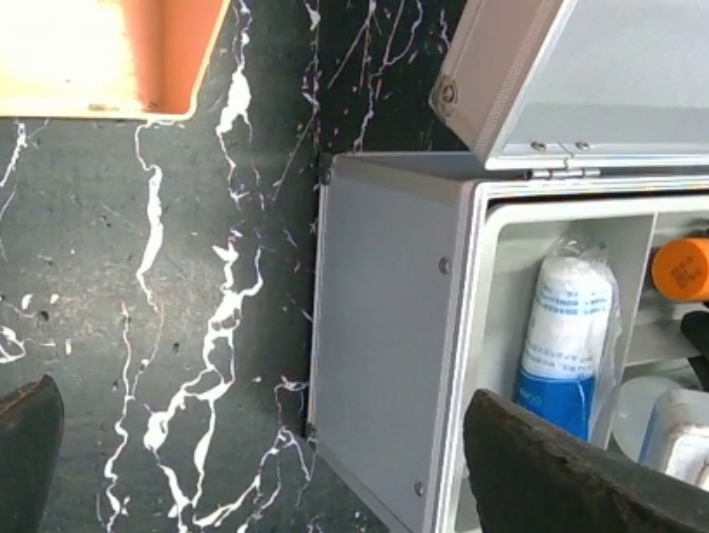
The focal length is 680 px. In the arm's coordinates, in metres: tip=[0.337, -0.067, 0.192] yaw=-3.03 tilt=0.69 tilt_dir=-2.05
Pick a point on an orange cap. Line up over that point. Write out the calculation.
Orange cap: pixel (692, 268)
Where the gripper would land: (99, 235)
Error right in the image ~ 0.237 m
Error up in the image ~ -0.011 m
Image right, in the arm's axes = (cos(yaw), sin(yaw)) = (cos(-3.03), sin(-3.03)) = (-0.994, -0.111)
Image up, in the arm's axes = (-sin(yaw), cos(yaw)) = (0.111, -0.994)
Move = error right * image right + error up * image up = 0.237 * (-0.994, -0.111) + (-0.011) * (0.111, -0.994) = (-0.237, -0.015) m
New position = tip + move = (0.337, -0.067) + (-0.237, -0.015) = (0.100, -0.082) m
Distance to move = sqrt((-0.237)**2 + (-0.015)**2) = 0.237 m
Lined up before moving (within 0.02 m)? 0.237 >= 0.02, so no
